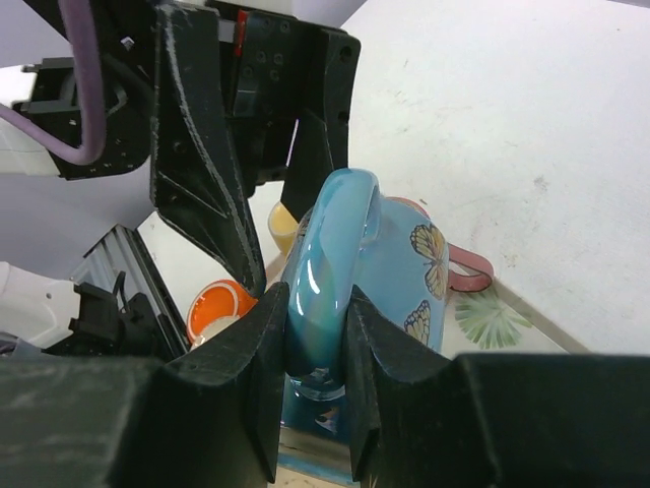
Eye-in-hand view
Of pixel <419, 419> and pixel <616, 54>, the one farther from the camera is pixel <616, 54>.
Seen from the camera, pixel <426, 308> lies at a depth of 0.166 meters.
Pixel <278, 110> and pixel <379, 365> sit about 0.171 meters from each other.
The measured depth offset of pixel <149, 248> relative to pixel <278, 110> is 0.475 meters.
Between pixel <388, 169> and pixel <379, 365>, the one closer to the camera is pixel <379, 365>.
